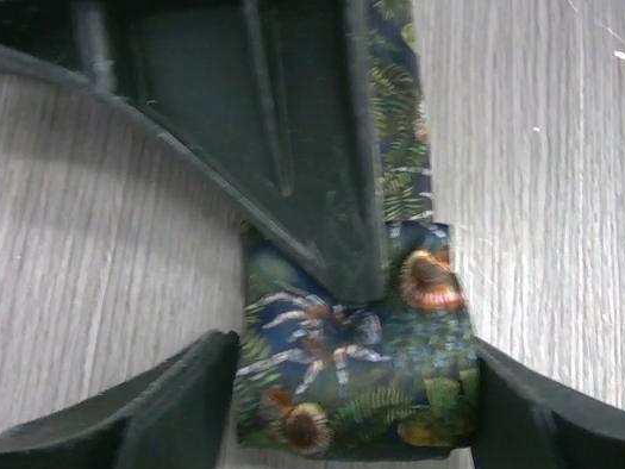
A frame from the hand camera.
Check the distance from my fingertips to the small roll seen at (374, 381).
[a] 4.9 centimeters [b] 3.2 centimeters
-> [b] 3.2 centimeters
